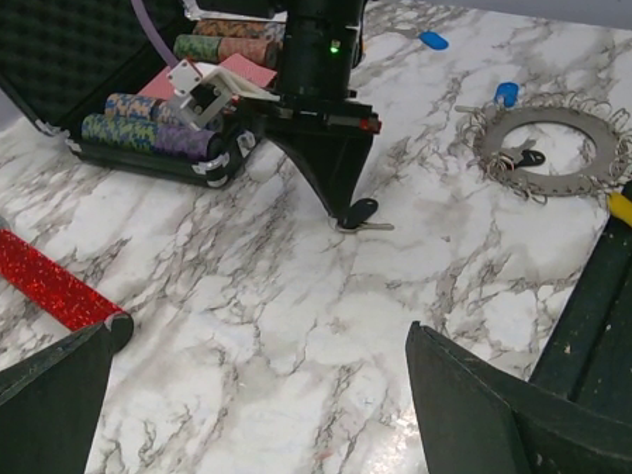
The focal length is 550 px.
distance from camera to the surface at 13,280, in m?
About 0.474 m.
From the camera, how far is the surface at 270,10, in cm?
Maybe 41.0 cm.
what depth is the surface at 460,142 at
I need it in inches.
Looks like 22.9 in.
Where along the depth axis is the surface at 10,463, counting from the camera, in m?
0.090 m from the camera.
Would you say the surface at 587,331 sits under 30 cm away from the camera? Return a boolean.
False
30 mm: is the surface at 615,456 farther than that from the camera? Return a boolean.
True
